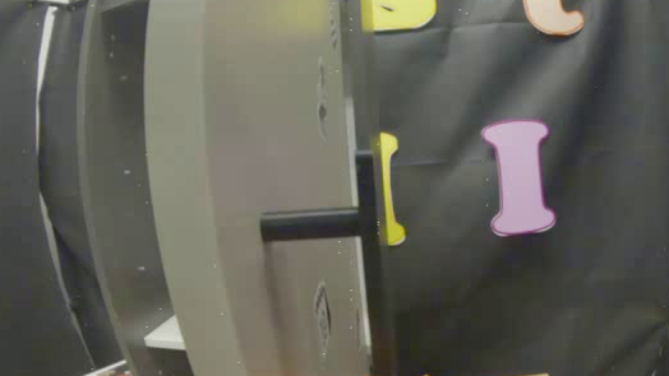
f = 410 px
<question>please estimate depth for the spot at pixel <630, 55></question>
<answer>79.5 centimetres, roughly.</answer>
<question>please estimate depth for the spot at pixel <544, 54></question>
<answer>86.8 centimetres, roughly.</answer>
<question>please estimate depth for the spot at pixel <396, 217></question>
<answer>96.4 centimetres, roughly.</answer>
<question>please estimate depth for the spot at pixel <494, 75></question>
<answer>89.3 centimetres, roughly.</answer>
